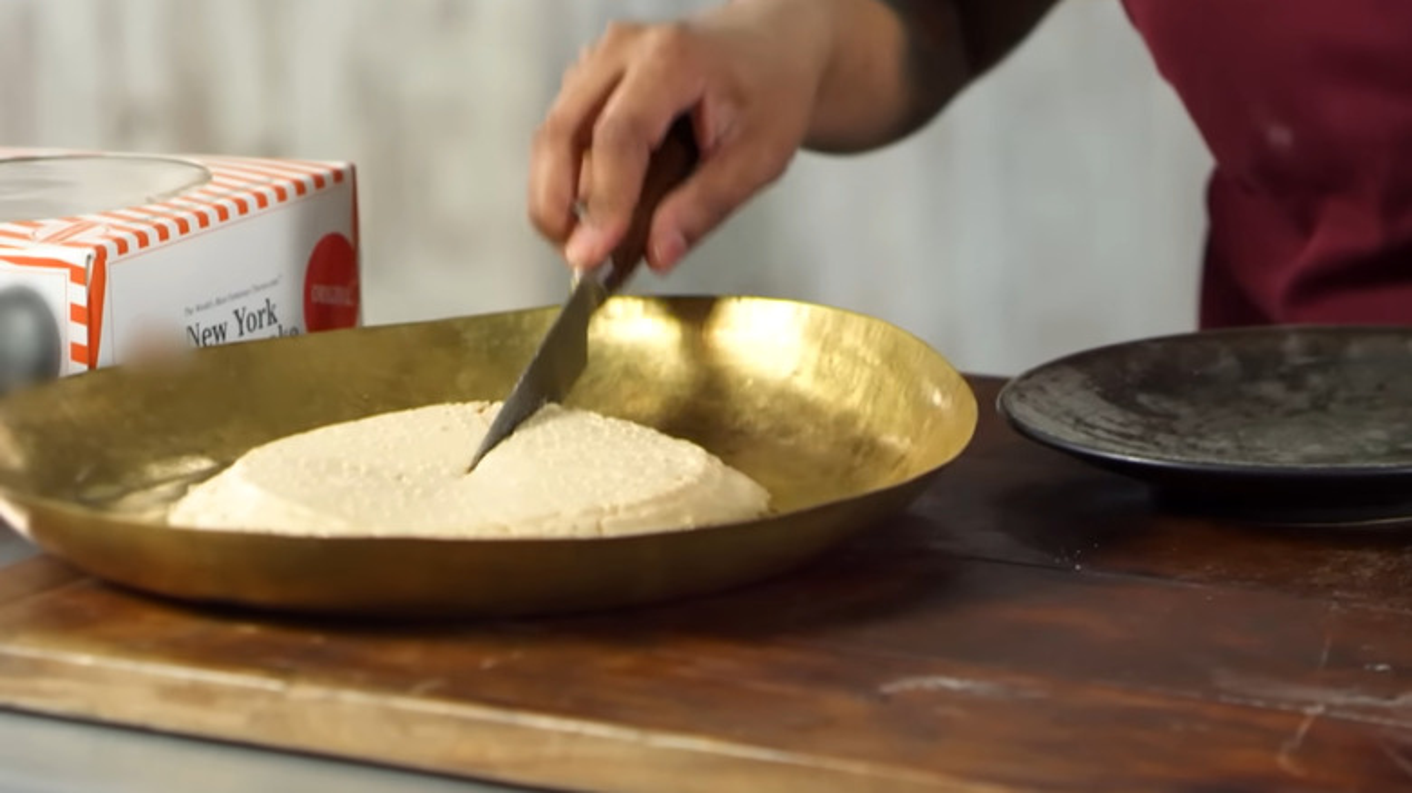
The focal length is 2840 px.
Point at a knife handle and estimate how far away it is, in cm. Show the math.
Position in the image: (652, 196)
Endpoints: (609, 292), (690, 114)
Size in the image = √((690 − 609)² + (292 − 114)²) = 196 px
Physical size ≈ 7.6 cm
Depth = focal length × physical size ÷ size in the image = 2840 × 7.6 ÷ 196 = 110.1 cm
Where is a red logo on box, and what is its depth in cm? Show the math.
Position in the image: (332, 285)
Endpoints: (328, 328), (335, 234)
Size in the image = √((335 − 328)² + (328 − 234)²) = 94 px
Physical size ≈ 4.0 cm
Depth = focal length × physical size ÷ size in the image = 2840 × 4.0 ÷ 94 = 120.9 cm
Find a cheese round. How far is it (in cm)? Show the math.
Position in the image: (484, 500)
Endpoints: (174, 506), (750, 478)
Size in the image = √((750 − 174)² + (506 − 478)²) = 577 px
Physical size ≈ 19.4 cm
Depth = focal length × physical size ÷ size in the image = 2840 × 19.4 ÷ 577 = 95.5 cm
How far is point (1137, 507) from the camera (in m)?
0.994
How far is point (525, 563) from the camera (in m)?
0.852
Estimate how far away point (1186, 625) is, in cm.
88.5
